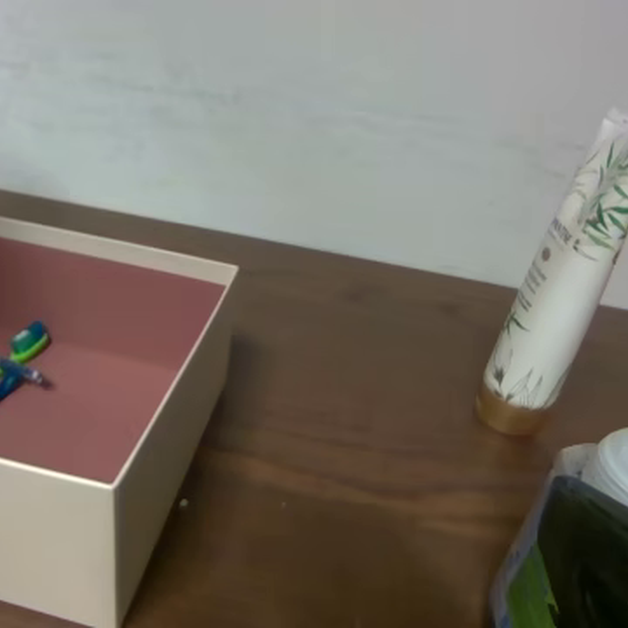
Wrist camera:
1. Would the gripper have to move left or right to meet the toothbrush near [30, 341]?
left
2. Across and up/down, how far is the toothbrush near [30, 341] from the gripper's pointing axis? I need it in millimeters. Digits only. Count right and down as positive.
[-159, 108]
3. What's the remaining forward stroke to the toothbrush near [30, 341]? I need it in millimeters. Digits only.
271
